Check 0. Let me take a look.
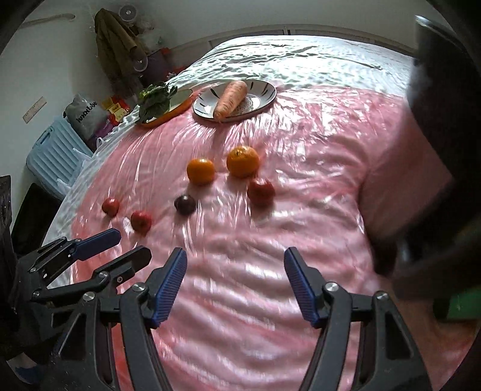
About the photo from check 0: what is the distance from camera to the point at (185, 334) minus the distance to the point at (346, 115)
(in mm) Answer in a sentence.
I'd say -114 mm.
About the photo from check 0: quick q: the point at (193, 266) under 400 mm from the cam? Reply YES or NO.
YES
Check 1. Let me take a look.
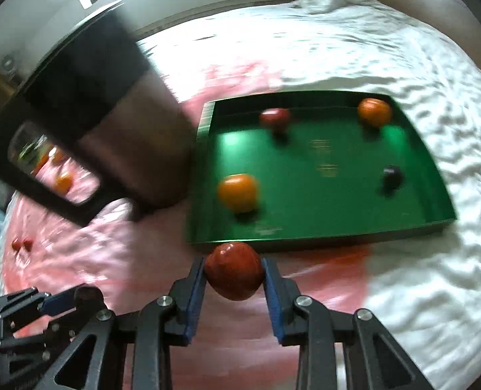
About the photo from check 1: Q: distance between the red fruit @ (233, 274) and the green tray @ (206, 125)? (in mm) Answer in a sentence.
It comes to 215 mm.
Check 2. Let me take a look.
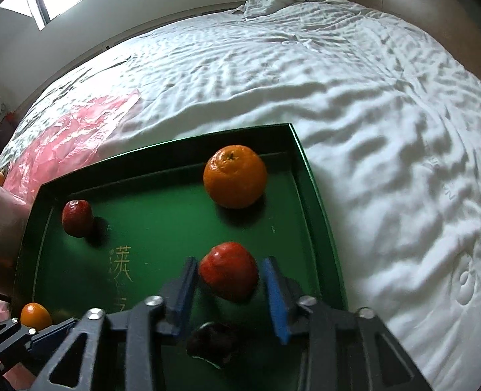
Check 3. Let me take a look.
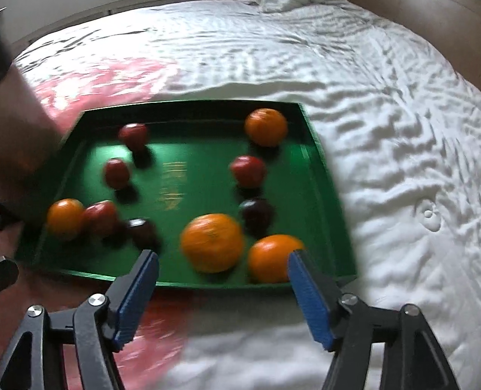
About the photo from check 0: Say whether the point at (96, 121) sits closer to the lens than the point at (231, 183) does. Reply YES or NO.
NO
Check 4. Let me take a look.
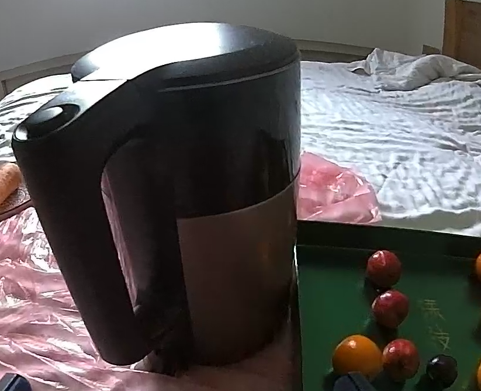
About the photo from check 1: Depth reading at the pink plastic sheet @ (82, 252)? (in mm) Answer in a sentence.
Its depth is about 217 mm.
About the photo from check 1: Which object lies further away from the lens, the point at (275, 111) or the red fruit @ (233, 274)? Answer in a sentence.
The point at (275, 111) is the farther one.
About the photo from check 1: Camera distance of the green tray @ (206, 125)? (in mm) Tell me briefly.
Estimated at 262 mm.
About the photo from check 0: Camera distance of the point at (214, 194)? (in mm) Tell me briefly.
Approximately 246 mm.
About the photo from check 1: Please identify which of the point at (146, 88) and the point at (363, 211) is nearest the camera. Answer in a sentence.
The point at (146, 88) is closer.
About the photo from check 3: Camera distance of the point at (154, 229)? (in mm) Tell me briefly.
181 mm.
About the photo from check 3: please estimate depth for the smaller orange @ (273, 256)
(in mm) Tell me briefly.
160 mm, roughly.
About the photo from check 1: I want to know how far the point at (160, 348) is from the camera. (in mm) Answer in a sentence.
It's about 50 mm away.
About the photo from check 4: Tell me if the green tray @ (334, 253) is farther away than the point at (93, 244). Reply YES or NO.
YES
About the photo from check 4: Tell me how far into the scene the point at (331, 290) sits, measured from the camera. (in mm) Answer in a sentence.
The depth is 329 mm.
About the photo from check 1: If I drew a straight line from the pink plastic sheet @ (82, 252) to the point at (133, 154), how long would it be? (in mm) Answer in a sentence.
My estimate is 172 mm.
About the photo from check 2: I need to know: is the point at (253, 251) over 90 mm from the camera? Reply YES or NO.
YES
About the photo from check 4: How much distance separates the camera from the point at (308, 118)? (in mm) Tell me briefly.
Approximately 747 mm.
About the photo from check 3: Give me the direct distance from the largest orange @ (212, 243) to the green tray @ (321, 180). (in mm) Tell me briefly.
roughly 131 mm
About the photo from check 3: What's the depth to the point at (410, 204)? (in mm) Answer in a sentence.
Its depth is about 218 mm.
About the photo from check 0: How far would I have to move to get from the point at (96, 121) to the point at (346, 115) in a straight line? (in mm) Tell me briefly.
1642 mm or so.
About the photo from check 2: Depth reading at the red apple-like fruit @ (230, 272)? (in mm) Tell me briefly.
Looks like 100 mm.
